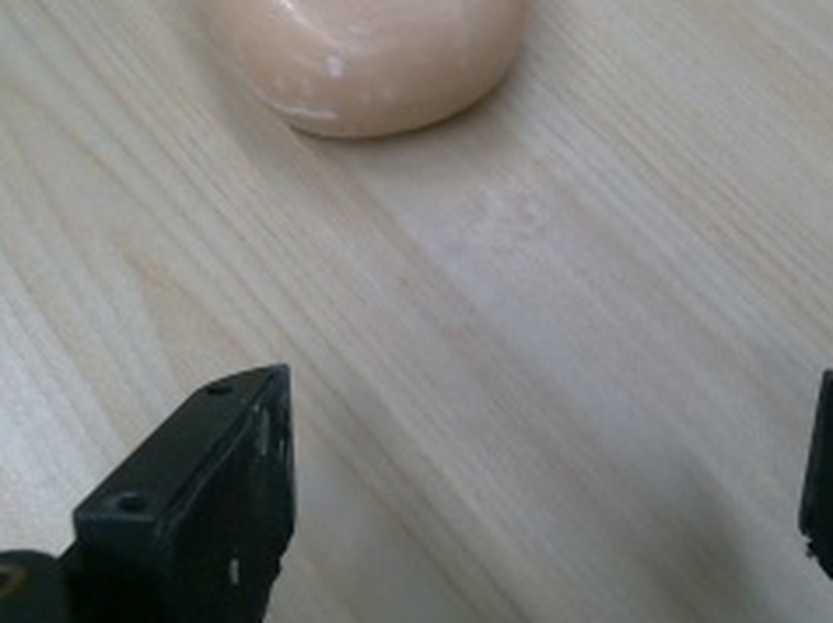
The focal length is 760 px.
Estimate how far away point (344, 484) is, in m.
0.123
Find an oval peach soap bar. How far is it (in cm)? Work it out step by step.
Location: (365, 26)
Edge pixels: (215, 36), (519, 36)
Size in pixels = 519 − 215 = 304 px
Actual size ≈ 5.2 cm
Distance from the camera = focal length × actual size ÷ size in pixels = 760 × 5.2 ÷ 304 = 13.0 cm
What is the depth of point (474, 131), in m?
0.142
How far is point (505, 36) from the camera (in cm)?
13.1
